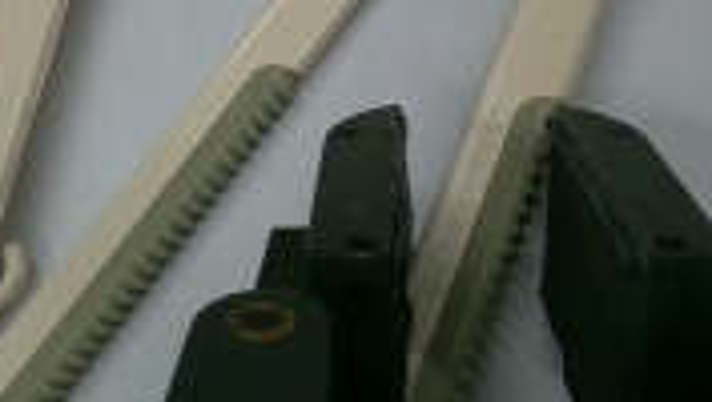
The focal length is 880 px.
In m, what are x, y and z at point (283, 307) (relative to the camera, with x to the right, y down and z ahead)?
(-0.005, 0.008, 0.069)

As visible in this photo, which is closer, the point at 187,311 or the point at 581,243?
the point at 581,243

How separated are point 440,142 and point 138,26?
0.058 m

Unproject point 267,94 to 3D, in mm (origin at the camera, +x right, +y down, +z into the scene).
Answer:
(-11, -13, 106)

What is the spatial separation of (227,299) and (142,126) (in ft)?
0.217

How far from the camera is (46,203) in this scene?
0.383 ft

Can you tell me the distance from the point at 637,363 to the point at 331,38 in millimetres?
70

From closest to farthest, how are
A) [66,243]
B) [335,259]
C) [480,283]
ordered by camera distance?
[335,259] → [480,283] → [66,243]

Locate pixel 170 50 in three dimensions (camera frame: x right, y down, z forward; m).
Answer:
(-0.028, -0.023, 0.132)

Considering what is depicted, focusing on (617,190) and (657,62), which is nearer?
(617,190)

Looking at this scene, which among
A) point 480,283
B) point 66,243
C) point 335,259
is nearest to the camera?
point 335,259

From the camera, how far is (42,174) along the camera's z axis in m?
0.120

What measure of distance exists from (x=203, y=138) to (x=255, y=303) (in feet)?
0.137

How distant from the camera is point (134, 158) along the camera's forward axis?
0.396ft

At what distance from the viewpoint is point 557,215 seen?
87 mm

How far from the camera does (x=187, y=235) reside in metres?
0.105

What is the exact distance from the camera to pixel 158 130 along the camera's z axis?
124mm

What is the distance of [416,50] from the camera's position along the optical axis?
116 millimetres

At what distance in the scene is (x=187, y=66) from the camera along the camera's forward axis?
13.1cm

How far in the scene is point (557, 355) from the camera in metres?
0.092

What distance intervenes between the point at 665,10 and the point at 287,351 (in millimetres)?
63

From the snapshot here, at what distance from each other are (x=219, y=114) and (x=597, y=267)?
0.052 meters
